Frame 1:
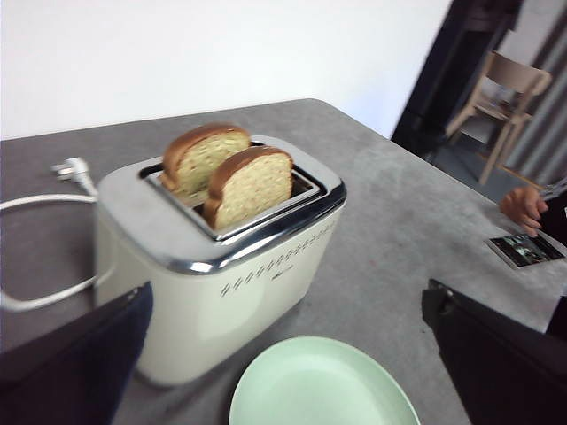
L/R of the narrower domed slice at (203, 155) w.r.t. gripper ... left
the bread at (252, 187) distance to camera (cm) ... 38.1
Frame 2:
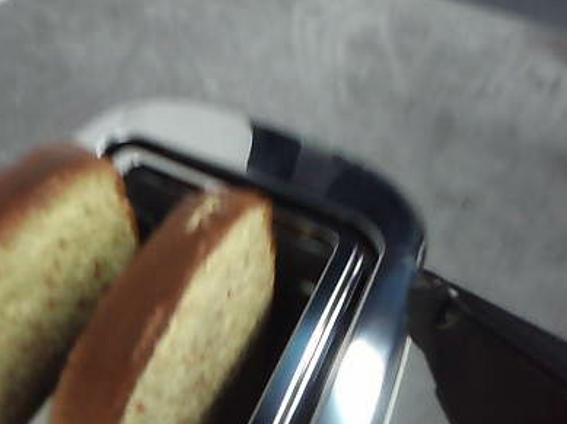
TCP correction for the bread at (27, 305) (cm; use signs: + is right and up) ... -5.1, -4.3
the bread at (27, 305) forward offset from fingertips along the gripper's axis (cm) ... 6.4
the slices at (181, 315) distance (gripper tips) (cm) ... 4.5
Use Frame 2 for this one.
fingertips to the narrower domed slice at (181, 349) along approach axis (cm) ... 3.7
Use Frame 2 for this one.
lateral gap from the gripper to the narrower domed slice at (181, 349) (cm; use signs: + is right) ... -0.2
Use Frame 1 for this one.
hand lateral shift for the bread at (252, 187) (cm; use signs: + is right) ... -3.6
